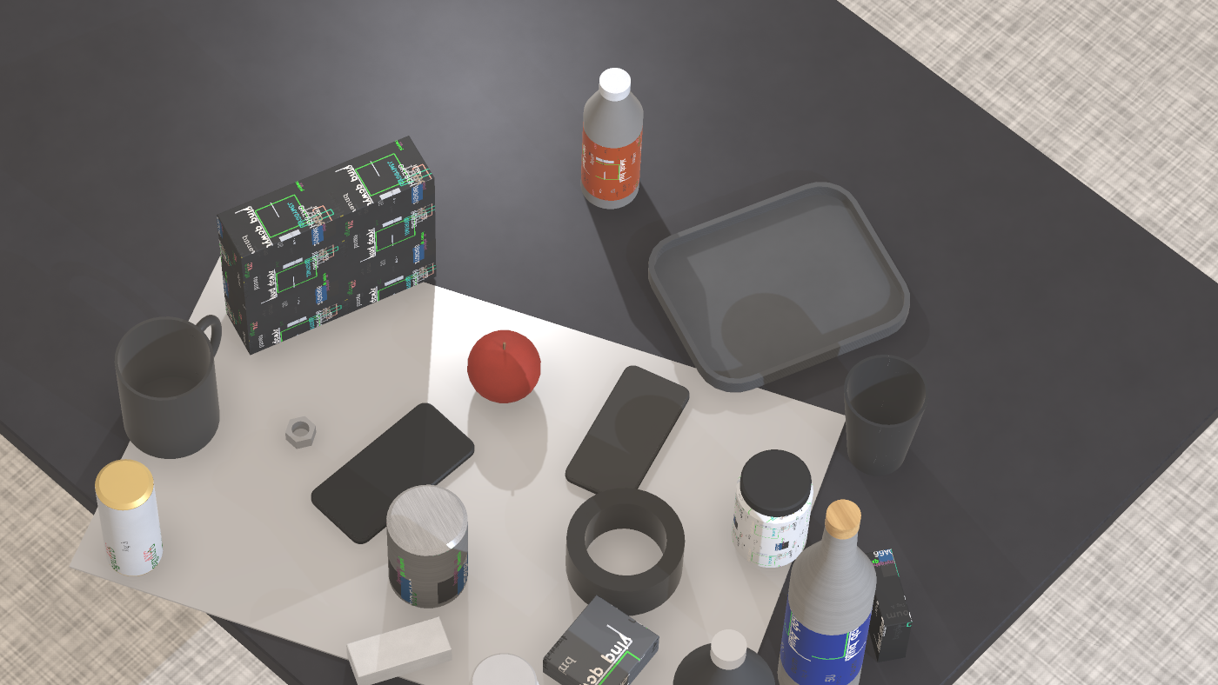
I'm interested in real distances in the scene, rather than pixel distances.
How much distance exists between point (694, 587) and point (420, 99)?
61.4 centimetres

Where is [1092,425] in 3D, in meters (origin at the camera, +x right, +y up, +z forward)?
(0.463, -0.080, 3.874)

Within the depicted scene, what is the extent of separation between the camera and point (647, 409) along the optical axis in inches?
151.84

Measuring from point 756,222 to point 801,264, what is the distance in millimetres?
65

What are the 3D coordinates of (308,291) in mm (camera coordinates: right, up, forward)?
(-286, 48, 3844)

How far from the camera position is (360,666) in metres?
3.69

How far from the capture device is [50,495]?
4.66m

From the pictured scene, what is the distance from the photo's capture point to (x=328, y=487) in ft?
12.47

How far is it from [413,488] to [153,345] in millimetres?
310

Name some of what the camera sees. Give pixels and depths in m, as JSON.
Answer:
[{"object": "phone", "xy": [627, 432], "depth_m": 3.843}, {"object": "box", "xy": [601, 648], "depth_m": 3.697}]

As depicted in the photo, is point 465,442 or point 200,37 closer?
point 465,442

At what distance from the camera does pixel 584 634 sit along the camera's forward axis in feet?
12.15

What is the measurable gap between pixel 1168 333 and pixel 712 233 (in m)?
0.46

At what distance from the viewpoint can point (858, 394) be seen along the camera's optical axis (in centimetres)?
380.7

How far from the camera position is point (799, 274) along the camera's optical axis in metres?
3.95

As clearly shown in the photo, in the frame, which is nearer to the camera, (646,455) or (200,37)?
(646,455)

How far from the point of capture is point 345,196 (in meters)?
3.78
